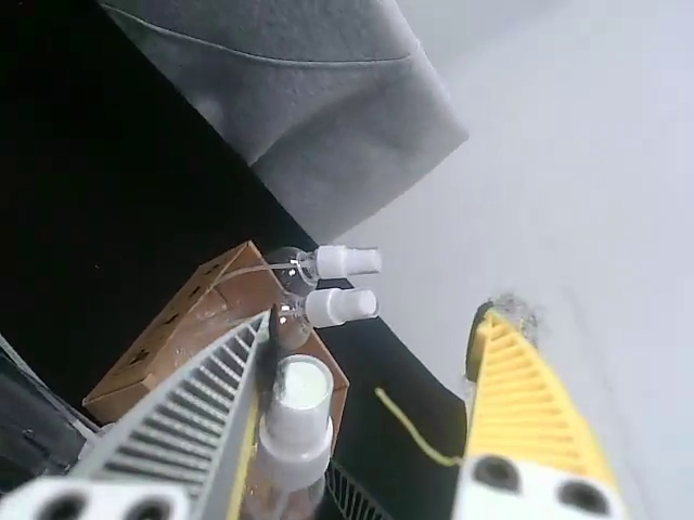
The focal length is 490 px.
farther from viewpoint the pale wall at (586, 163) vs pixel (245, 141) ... pale wall at (586, 163)
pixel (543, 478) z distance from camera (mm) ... 74
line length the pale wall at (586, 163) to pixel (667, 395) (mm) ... 389
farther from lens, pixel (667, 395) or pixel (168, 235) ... pixel (667, 395)
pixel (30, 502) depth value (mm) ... 66
